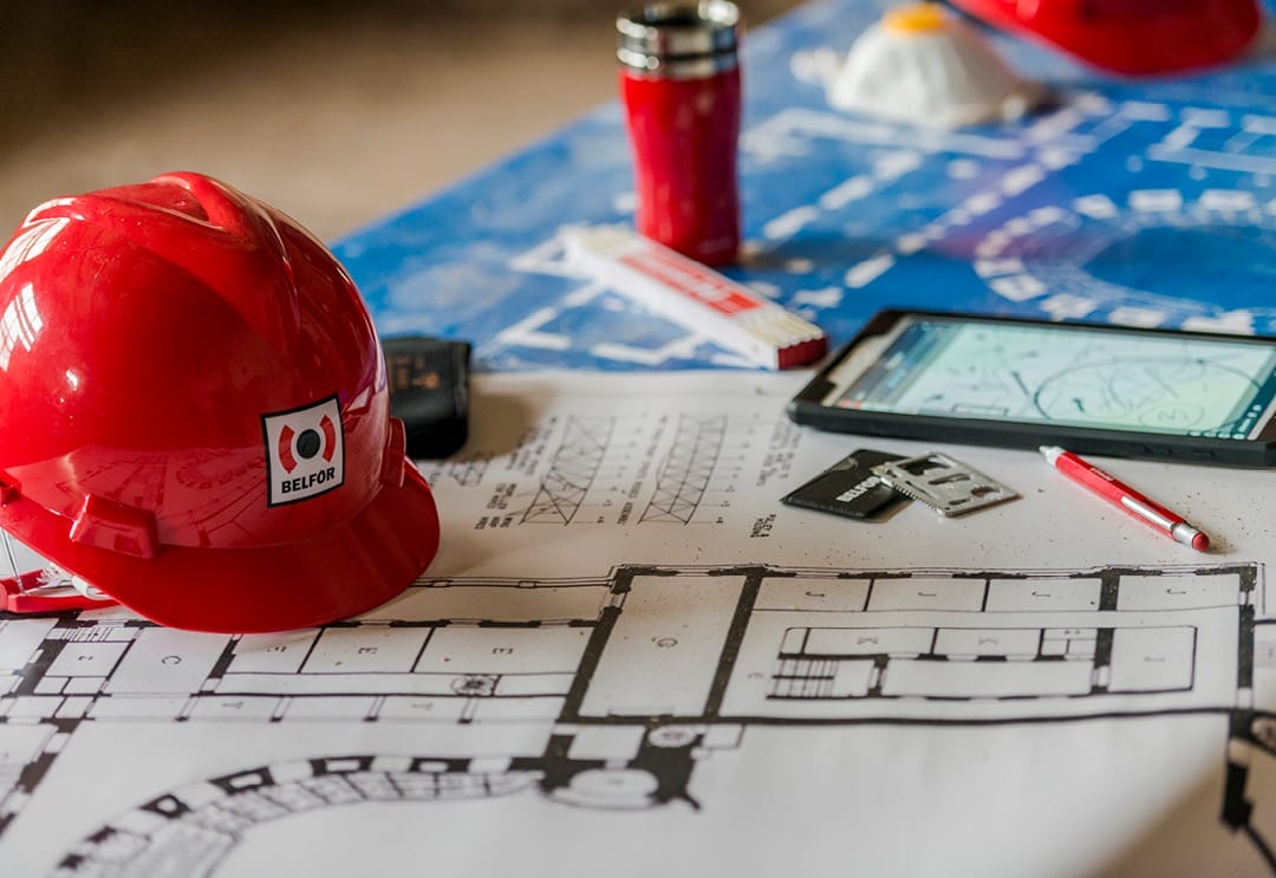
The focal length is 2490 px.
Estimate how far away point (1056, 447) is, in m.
1.41
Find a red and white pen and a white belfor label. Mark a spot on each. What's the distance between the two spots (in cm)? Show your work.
Red and white pen: pixel (1126, 498), depth ≈ 134.6 cm
White belfor label: pixel (304, 451), depth ≈ 128.1 cm
Difference across the image ≈ 43.6 cm
Depth difference = 134.6 − 128.1 = 6.5 cm
Straight-line distance = √(difference across the image² + depth difference²) = √(43.6² + 6.5²) = 44.1 cm
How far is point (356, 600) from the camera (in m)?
1.31
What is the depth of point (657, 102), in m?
1.72
